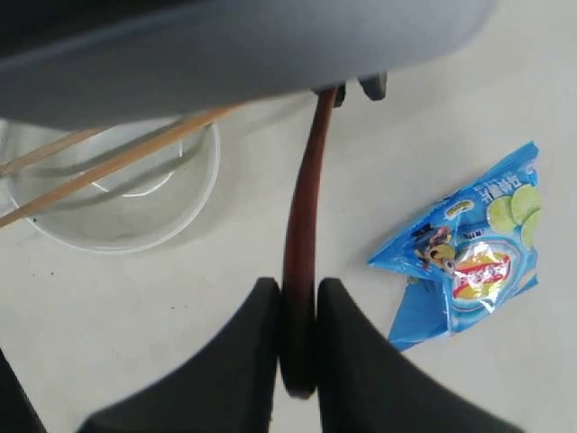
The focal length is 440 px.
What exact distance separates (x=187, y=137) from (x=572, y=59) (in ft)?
0.943

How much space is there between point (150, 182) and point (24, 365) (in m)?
0.163

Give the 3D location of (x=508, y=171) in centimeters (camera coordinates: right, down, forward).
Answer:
(13.7, -1.7, 27.9)

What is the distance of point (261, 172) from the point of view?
32.3 centimetres

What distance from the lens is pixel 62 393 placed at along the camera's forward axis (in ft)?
1.076

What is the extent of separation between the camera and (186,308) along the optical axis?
1.077 feet

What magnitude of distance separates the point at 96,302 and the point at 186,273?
2.62 inches

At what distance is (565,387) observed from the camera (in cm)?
36.1

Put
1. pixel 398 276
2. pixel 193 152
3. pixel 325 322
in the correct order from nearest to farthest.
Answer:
pixel 325 322 → pixel 193 152 → pixel 398 276

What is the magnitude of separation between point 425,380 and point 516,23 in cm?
33.3

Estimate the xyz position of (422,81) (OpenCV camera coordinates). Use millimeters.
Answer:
(98, -86, 326)

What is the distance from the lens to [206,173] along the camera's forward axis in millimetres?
270

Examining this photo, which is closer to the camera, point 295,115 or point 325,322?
point 325,322

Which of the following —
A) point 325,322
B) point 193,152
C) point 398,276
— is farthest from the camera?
point 398,276

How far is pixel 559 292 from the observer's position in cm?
35.2

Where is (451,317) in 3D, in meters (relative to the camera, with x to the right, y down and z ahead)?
(0.103, 0.075, 0.281)

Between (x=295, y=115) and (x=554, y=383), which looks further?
(x=554, y=383)

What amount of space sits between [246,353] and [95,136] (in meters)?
0.266

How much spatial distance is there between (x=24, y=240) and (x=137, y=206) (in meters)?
0.083

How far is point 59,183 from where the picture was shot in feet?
0.962

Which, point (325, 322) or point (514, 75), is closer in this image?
point (325, 322)

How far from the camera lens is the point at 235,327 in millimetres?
88

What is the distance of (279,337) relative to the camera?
4.07 inches
